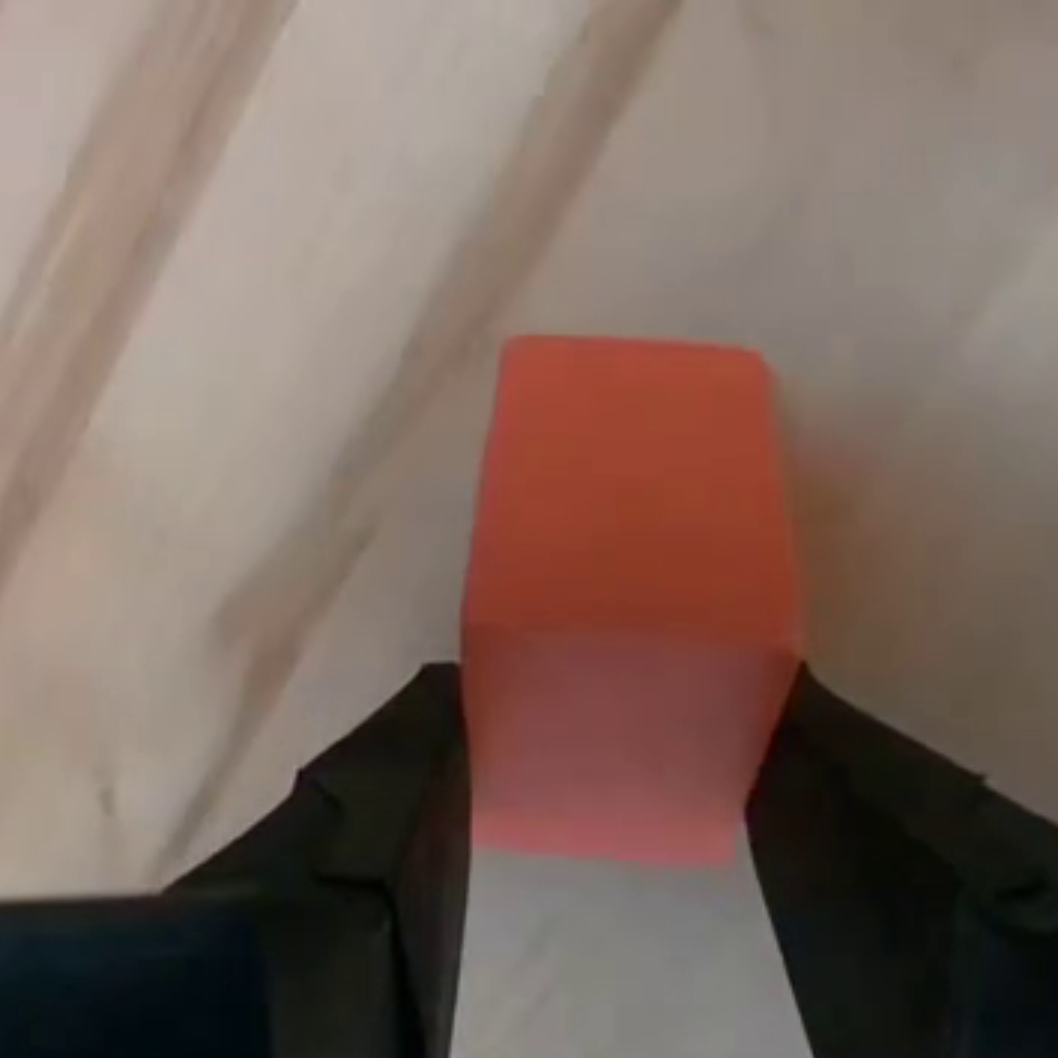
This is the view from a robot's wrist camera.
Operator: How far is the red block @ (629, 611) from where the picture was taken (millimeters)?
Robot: It's about 85 millimeters away.
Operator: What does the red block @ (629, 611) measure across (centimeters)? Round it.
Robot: It measures about 3 centimeters.
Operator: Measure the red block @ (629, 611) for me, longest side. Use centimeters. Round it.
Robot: 6 centimeters.
